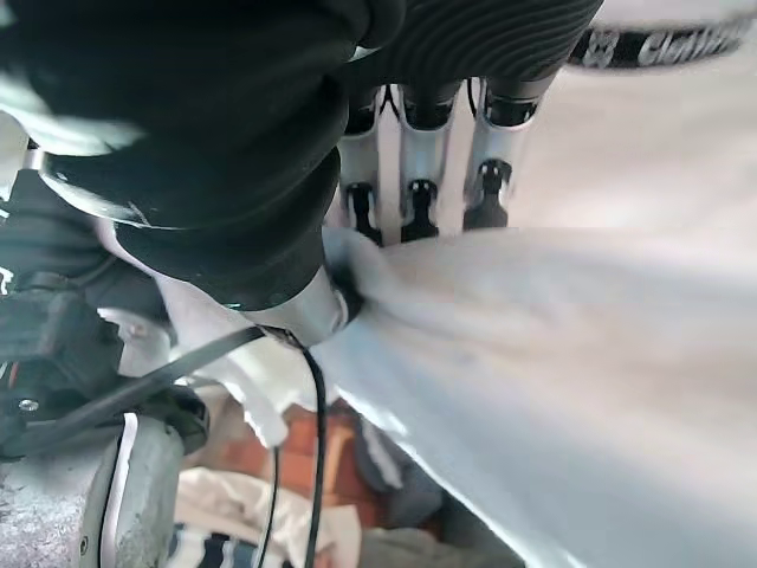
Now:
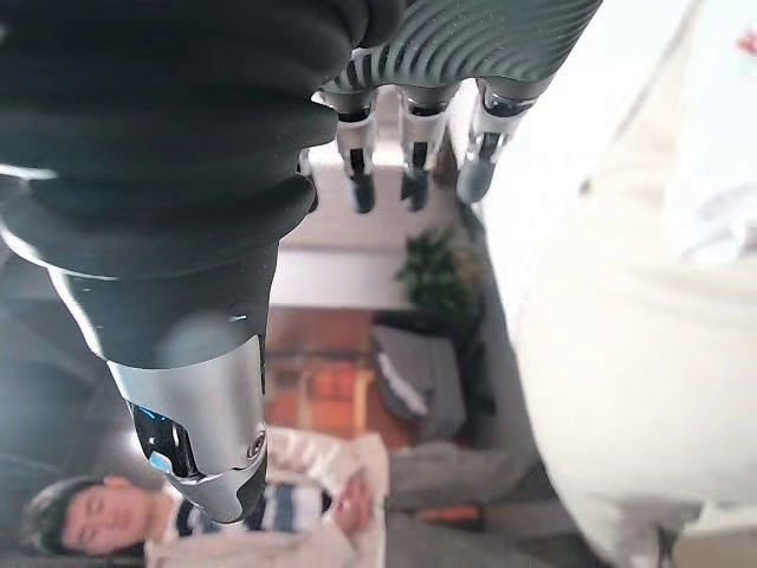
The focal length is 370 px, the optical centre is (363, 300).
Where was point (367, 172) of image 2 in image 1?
moved
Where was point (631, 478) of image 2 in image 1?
out of view
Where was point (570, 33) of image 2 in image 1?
on the gripper
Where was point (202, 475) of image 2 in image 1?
on the gripper
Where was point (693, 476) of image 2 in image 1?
out of view
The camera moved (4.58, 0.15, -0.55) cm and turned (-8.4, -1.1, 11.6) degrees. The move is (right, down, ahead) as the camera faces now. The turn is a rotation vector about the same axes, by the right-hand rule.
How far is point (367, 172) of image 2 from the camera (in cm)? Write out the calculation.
Match in image 1: it moved, so can't triangulate
Depth ≈ 16.4 cm
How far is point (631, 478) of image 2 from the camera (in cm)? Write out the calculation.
Match in image 1: out of view, so can't triangulate
Depth ≈ 56.8 cm
